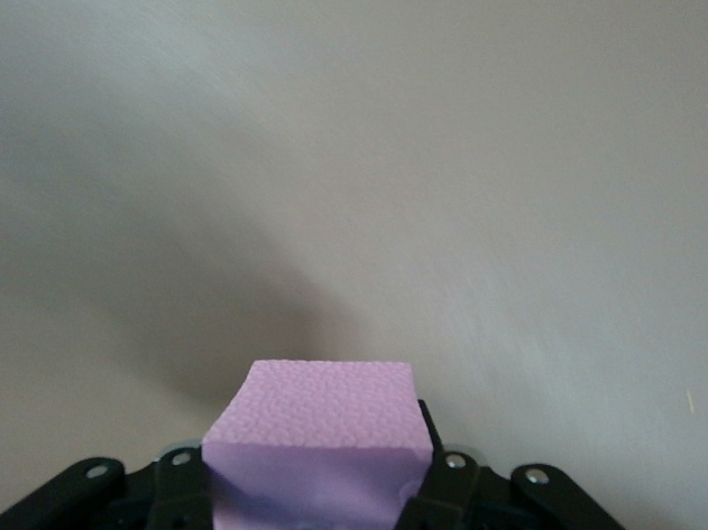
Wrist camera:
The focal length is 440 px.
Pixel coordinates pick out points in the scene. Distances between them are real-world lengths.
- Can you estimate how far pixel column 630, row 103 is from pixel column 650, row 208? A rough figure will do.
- 6 cm
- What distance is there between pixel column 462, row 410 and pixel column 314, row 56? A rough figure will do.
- 20 cm
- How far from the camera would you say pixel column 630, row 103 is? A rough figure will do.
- 22 cm
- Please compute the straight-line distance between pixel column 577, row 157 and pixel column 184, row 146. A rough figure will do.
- 20 cm
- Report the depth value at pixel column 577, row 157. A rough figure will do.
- 23 cm
